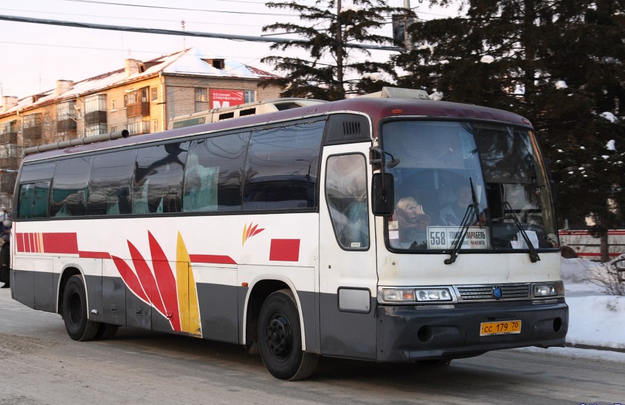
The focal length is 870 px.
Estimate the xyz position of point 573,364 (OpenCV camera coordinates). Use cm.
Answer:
(326, 202, 1090)

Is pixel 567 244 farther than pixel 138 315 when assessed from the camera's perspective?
Yes

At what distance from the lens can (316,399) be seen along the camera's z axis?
8.75 meters

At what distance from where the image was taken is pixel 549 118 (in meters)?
19.4

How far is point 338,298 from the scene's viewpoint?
909 cm

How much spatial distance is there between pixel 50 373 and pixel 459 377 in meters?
4.94

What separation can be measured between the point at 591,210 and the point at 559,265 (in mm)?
9601

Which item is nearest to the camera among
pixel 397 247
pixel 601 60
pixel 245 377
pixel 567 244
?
pixel 397 247

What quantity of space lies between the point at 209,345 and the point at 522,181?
19.9ft

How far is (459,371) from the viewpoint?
1056cm

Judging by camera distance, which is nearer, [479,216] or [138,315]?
[479,216]

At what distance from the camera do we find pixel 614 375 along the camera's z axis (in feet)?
32.8

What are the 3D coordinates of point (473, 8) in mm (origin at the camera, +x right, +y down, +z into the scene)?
(3822, -4617, 20748)

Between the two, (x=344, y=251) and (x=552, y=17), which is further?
(x=552, y=17)

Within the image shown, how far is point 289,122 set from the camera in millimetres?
10324

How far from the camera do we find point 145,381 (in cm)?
1001

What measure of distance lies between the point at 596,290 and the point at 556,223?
8193 mm

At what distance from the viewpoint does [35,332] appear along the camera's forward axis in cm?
1553

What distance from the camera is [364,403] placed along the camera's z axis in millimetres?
8503

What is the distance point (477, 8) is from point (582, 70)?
2.93m

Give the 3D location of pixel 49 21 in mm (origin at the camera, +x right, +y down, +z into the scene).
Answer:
(-5569, -3833, 18505)

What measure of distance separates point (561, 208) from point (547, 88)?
265 centimetres

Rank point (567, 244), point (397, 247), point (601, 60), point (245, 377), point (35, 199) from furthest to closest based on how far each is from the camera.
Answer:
point (567, 244) > point (601, 60) > point (35, 199) > point (245, 377) > point (397, 247)
